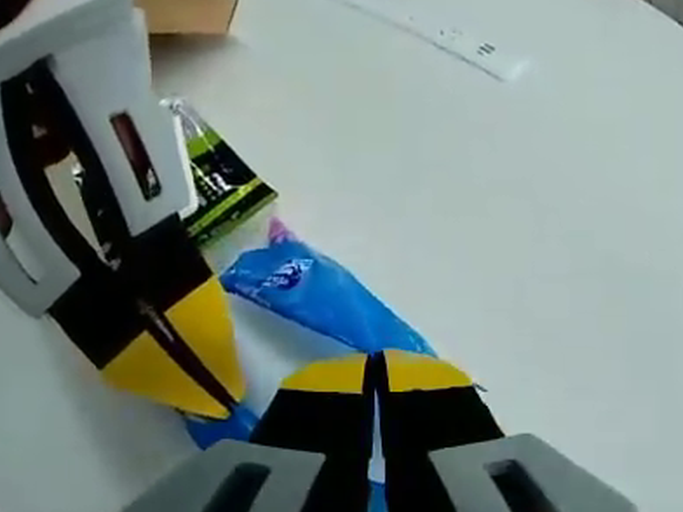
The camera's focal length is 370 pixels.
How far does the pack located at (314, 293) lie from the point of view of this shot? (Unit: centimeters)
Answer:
The depth is 14.9 centimeters.
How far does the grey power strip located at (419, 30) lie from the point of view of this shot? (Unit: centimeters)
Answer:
The depth is 31.8 centimeters.
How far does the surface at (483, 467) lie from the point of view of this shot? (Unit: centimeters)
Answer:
The depth is 5.6 centimeters.
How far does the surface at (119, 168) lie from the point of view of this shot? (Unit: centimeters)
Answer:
The depth is 8.3 centimeters.
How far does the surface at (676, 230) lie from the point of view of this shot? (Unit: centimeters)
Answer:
The depth is 20.2 centimeters.
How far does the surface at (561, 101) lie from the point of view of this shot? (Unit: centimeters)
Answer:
The depth is 26.6 centimeters.
